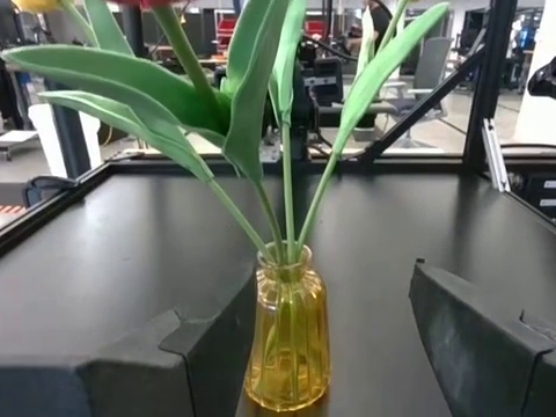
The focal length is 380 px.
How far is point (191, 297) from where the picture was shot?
384 mm

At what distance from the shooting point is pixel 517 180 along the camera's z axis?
0.759 meters

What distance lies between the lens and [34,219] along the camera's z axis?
0.547 m

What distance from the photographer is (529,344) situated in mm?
58

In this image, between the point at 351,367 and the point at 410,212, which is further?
the point at 410,212

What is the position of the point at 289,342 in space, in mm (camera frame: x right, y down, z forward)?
(7, 86, 239)

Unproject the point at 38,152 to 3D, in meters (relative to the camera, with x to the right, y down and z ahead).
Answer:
(-2.342, -0.550, 3.817)

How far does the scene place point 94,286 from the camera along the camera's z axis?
40.6 cm

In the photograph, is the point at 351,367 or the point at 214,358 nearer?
the point at 214,358

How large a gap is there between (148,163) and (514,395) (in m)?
0.773

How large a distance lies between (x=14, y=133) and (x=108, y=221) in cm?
420.0

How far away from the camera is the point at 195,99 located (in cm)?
12.6

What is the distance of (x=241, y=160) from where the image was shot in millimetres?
152

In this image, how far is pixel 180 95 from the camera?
0.406 ft

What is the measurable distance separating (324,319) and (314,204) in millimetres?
78

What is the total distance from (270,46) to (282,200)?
48.0 cm

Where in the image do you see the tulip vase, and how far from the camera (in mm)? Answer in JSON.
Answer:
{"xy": [290, 336], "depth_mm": 238}

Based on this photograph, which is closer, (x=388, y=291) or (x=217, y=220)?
(x=388, y=291)
